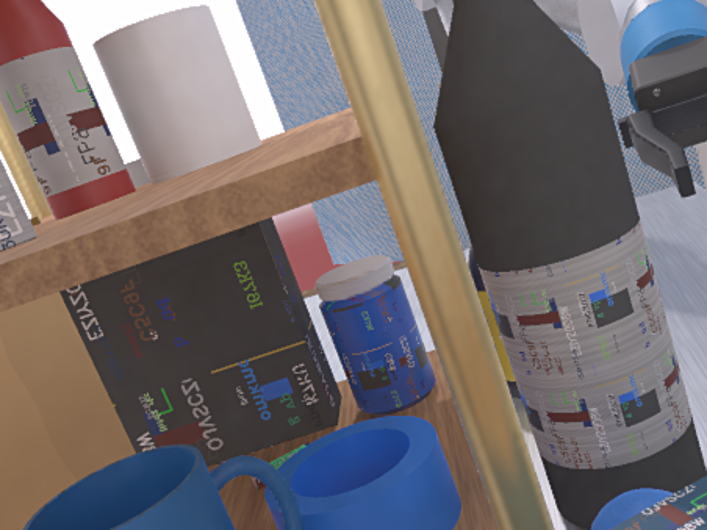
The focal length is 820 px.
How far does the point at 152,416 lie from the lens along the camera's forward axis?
2.230 feet

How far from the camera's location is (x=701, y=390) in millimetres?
542

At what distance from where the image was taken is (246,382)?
0.670 meters

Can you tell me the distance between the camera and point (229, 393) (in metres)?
0.672

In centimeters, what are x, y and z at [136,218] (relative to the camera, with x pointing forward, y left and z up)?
(25.6, 6.6, 1.4)

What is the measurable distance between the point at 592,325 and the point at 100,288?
410 millimetres

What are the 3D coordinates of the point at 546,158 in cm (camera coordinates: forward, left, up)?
(38.1, -9.1, 4.9)

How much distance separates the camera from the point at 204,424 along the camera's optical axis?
67.9cm

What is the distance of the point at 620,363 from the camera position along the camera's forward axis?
40.2 centimetres

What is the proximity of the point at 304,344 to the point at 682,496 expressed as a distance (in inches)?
16.49

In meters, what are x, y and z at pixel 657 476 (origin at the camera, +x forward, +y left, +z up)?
(0.416, -0.160, -0.111)

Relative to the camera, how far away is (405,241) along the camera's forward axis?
0.818 feet

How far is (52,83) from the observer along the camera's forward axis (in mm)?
494

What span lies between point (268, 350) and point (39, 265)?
410 millimetres

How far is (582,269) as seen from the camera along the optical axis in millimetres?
392
